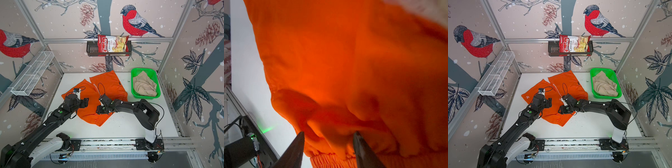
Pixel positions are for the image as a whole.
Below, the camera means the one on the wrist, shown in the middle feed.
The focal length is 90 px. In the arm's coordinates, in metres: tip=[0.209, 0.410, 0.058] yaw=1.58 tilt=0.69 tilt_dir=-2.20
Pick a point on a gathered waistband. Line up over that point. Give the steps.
Gathered waistband: at (326, 159)
Going straight down, the gripper lands at: (340, 123)
Gap right in the image ≈ -0.012 m
Gap up in the image ≈ -0.041 m
Image right, in the arm's axes = (cos(yaw), sin(yaw)) = (cos(1.58), sin(1.58)) = (-0.009, 1.000)
Image up, in the arm's axes = (-sin(yaw), cos(yaw)) = (-1.000, -0.009)
Move = gap right × image right + gap up × image up = -0.012 × (-0.009, 1.000) + (-0.041) × (-1.000, -0.009) = (0.041, -0.012) m
Goal = tip + move = (0.209, 0.410) + (0.041, -0.012) = (0.250, 0.398) m
Distance to move = √(0.041² + (-0.012)²) = 0.043 m
Lined up already (within 0.02 m)? 0.043 ≥ 0.02, so no
